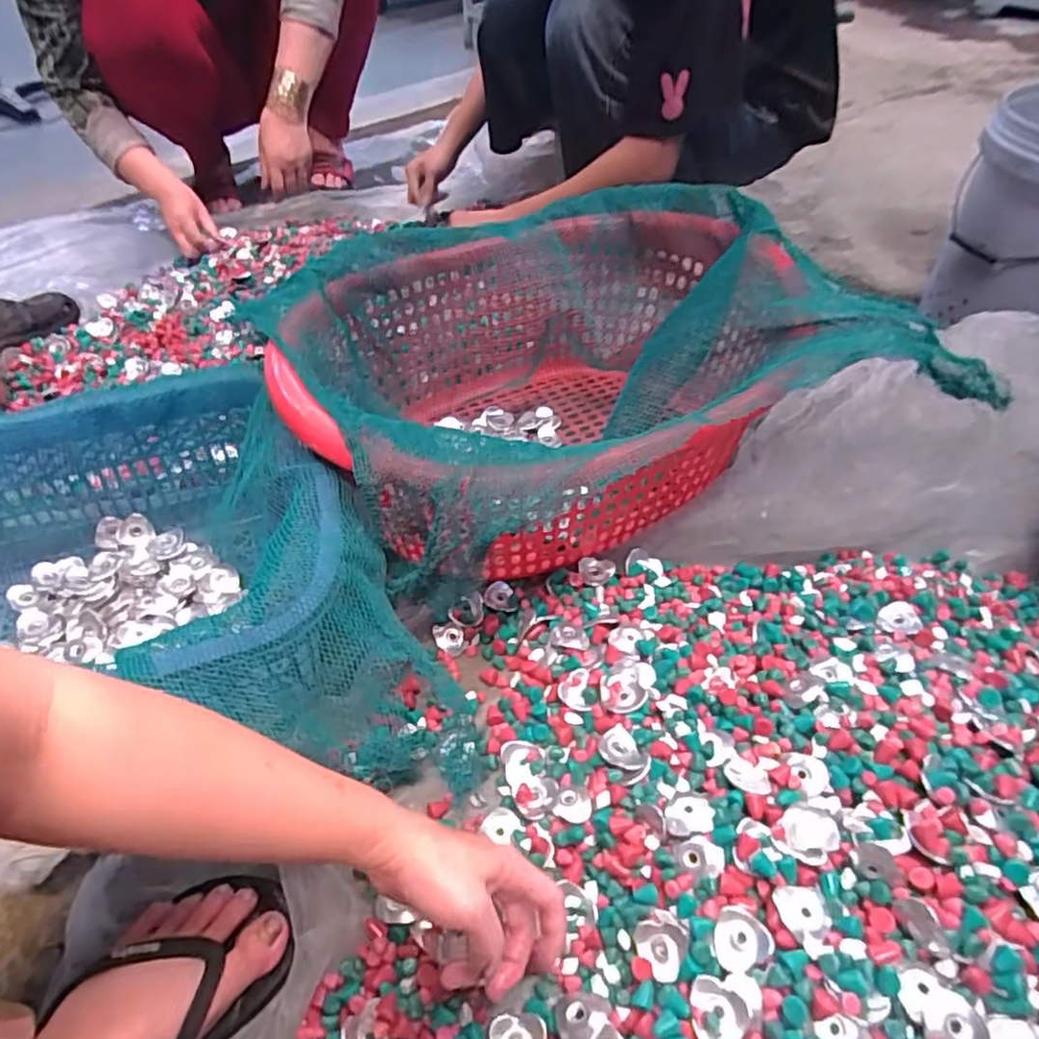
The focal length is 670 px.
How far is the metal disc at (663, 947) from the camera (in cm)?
45.5
